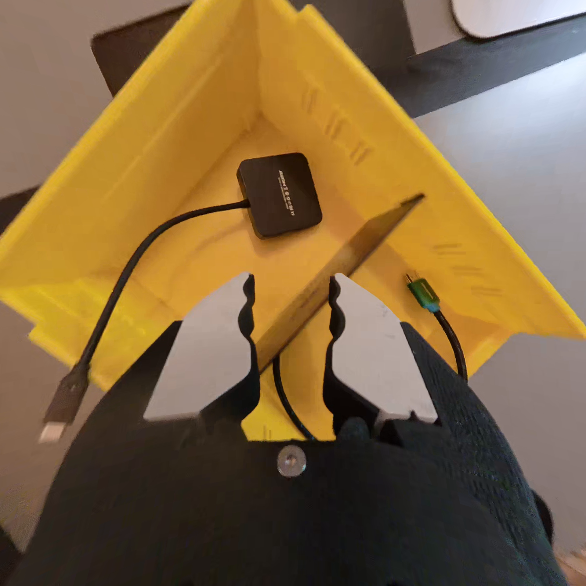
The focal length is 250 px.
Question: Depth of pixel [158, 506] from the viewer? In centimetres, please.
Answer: Depth: 4 centimetres.

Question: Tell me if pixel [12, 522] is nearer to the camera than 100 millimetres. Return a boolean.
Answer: false

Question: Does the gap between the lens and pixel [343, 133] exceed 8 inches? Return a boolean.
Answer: false

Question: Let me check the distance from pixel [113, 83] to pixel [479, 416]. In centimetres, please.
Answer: I get 31 centimetres.

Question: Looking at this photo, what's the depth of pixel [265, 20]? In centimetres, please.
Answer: Somewhere near 13 centimetres.

